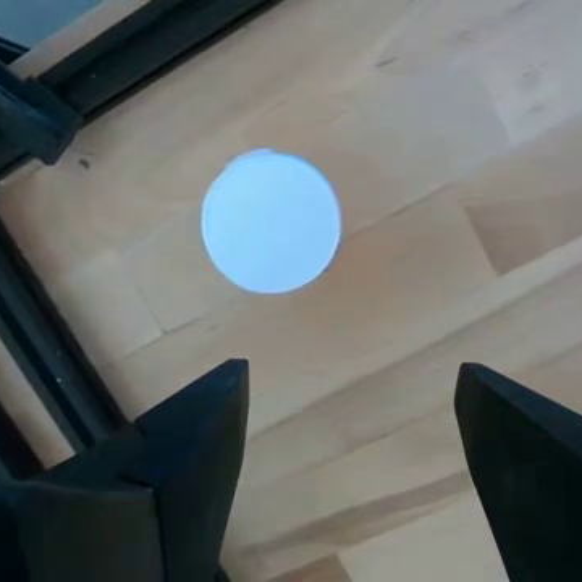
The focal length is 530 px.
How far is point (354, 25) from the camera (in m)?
0.213
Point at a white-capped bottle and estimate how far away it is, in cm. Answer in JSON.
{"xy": [269, 222], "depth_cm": 16.7}
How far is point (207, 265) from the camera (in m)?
0.241
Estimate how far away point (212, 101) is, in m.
0.224
